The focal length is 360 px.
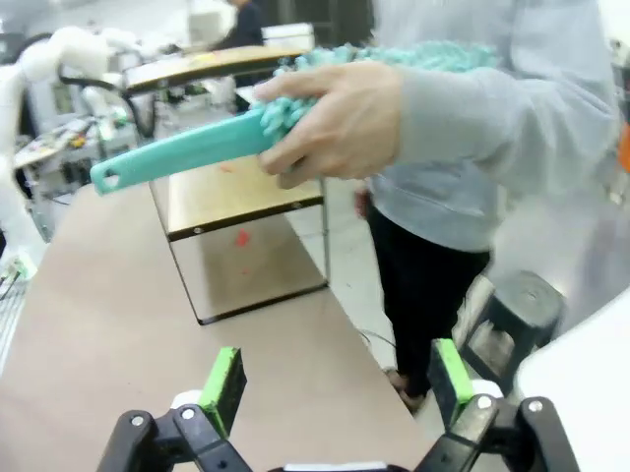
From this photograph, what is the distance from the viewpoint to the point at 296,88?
25.5 cm

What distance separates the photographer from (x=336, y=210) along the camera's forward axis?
8.124 feet

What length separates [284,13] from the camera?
459.1 cm

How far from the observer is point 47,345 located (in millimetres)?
465

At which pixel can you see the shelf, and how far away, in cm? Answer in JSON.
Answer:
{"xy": [213, 197], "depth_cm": 47.6}

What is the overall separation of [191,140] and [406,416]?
0.356 metres

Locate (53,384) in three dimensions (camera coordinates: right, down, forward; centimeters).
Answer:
(-39.2, 21.3, 40.2)

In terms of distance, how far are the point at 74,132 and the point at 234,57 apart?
2.683 metres

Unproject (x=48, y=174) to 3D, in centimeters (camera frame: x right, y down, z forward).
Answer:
(-197.5, -52.0, 208.6)

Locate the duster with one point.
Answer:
[182, 154]

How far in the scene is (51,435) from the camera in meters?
0.333

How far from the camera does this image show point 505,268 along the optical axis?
1.731 meters

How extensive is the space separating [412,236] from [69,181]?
2.382 meters

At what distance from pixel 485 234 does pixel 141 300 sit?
0.613 metres

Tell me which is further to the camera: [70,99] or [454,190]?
[70,99]

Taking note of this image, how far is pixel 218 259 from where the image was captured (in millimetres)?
630

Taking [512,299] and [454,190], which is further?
[512,299]

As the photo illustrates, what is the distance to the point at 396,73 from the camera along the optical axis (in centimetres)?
24.6

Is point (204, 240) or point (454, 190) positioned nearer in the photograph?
point (454, 190)
